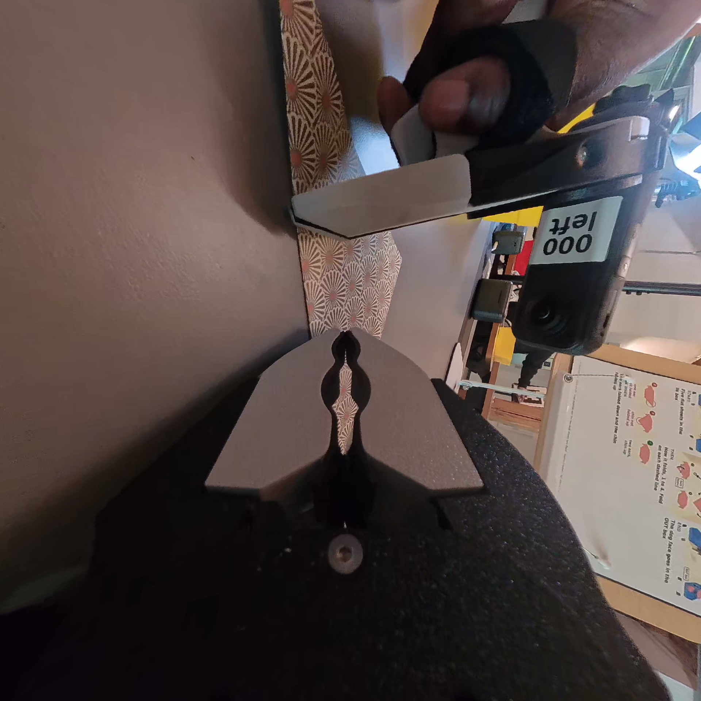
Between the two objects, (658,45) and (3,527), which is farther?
(658,45)

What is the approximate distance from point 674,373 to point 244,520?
60.9 centimetres

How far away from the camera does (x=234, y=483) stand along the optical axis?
0.212ft

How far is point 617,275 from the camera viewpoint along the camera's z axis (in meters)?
0.145

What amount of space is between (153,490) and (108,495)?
0.070 feet

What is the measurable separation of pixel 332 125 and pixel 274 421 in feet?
0.362

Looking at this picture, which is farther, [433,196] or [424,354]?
[424,354]

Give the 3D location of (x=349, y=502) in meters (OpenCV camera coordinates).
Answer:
(-0.001, 0.088, 0.170)

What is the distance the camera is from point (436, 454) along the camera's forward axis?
0.072m

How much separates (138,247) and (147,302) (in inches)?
0.50

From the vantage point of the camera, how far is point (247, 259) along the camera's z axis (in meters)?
0.095

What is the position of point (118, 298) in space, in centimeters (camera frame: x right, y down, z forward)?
(-5.2, -1.2, 6.6)

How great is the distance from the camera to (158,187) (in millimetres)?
69

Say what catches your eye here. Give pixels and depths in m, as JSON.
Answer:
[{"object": "instruction poster", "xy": [625, 474], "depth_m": 0.396}]

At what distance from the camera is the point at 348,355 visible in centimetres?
12.2

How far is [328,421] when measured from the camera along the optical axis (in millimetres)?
80

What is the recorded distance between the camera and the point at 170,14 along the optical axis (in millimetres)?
64
